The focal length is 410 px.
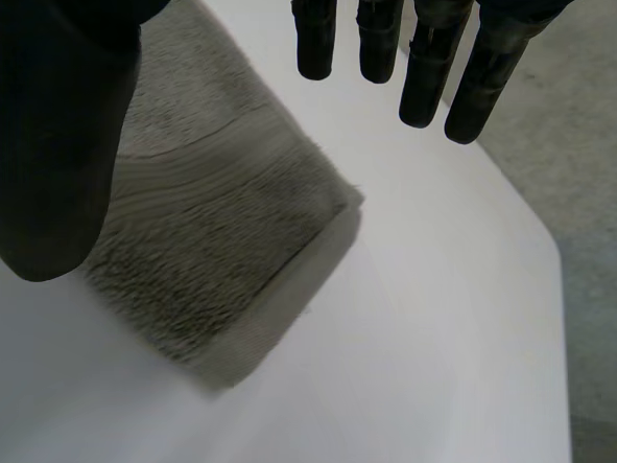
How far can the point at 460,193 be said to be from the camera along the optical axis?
1.563ft

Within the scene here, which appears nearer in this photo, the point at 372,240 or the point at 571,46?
the point at 372,240

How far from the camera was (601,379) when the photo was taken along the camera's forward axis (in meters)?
0.740

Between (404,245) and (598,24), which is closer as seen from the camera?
(404,245)

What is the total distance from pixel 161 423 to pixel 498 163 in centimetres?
63.0

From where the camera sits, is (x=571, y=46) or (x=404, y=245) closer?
(x=404, y=245)

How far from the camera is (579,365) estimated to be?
0.746m

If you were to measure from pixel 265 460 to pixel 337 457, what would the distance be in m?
0.043

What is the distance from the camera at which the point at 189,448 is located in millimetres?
154

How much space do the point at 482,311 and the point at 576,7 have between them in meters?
0.424

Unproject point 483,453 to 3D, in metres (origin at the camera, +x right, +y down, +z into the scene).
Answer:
(0.117, 0.147, 0.277)

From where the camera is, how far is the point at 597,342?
711 millimetres

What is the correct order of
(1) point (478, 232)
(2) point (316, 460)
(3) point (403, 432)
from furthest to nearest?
(1) point (478, 232), (3) point (403, 432), (2) point (316, 460)

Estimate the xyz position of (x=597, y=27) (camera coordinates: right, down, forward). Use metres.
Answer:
(0.362, -0.255, 0.518)

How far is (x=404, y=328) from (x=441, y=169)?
26.9 centimetres

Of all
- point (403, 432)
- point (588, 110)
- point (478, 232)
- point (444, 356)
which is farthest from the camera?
point (588, 110)

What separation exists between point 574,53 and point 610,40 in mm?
37

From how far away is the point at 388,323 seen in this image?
0.266 meters

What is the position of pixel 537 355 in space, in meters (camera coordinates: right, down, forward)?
(0.223, 0.121, 0.407)

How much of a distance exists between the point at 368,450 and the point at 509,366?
0.666ft

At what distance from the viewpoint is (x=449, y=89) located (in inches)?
24.53

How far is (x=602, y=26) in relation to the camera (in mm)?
515

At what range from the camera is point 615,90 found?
541 millimetres
